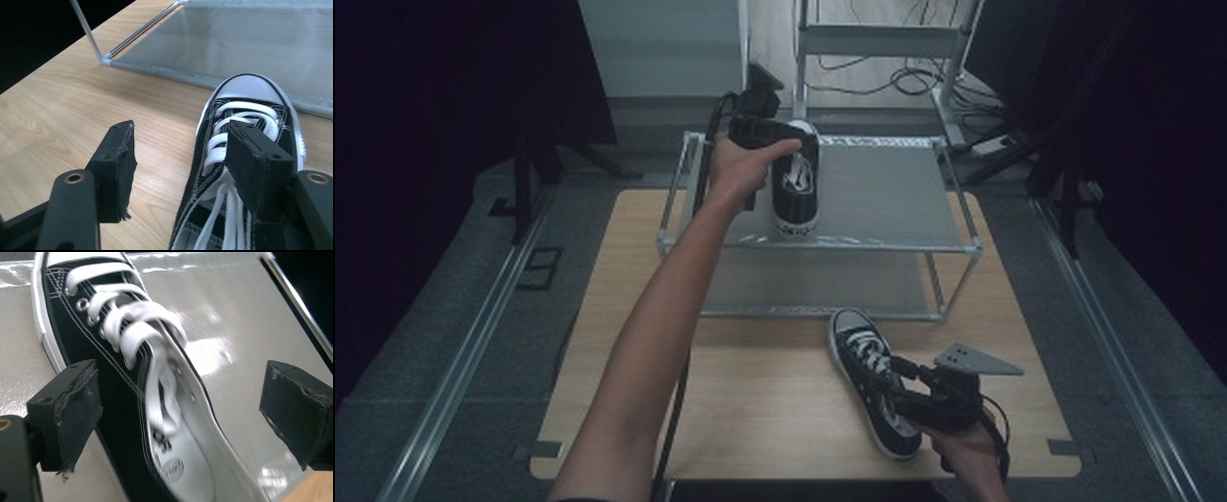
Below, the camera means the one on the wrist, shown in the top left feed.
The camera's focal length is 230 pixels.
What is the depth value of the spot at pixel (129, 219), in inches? 8.2
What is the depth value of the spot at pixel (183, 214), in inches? 5.0
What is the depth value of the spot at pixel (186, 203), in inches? 5.2
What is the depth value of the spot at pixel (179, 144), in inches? 10.0
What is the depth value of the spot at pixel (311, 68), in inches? 10.8
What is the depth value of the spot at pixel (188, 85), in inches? 12.7
